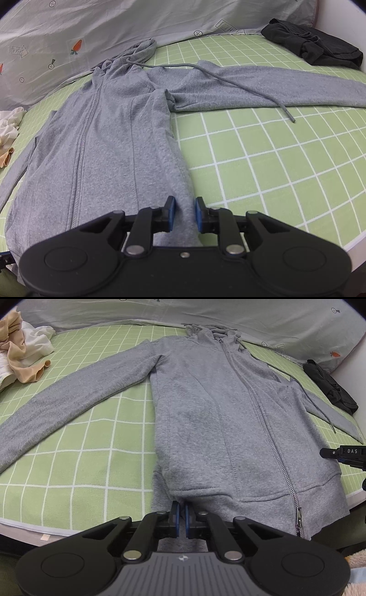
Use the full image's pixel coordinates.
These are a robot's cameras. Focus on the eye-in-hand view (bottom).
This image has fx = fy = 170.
the bed at (76, 463) depth (from camera) - 17 centimeters
closer: the zipper at (258, 408) or point (253, 501) - Point (253, 501)
point (310, 504) camera depth - 20 centimeters
depth diff point (119, 387) - point (107, 543) - 17 centimeters
farther from camera (point (95, 567) vs point (223, 468)) - Point (223, 468)
viewer distance to point (94, 483) - 16 centimeters
